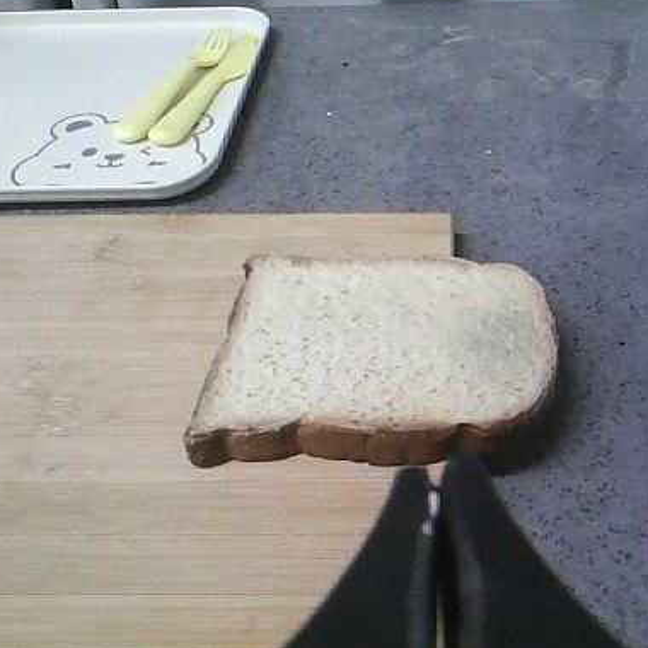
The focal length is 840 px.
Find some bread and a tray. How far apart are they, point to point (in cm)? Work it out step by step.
Bread: pixel (386, 362), depth ~ 33.0 cm
Tray: pixel (11, 106), depth ~ 57.1 cm
Offset across the image ~ 30.7 cm
Depth offset = 57.1 - 33.0 = 24.1 cm
Straight-line distance = sqrt(offset across the image**2 + depth offset**2) = sqrt(30.7**2 + 24.1**2) = 39.0 cm
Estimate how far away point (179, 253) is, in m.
0.418
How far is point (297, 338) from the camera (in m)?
0.343
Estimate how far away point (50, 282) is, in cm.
40.3
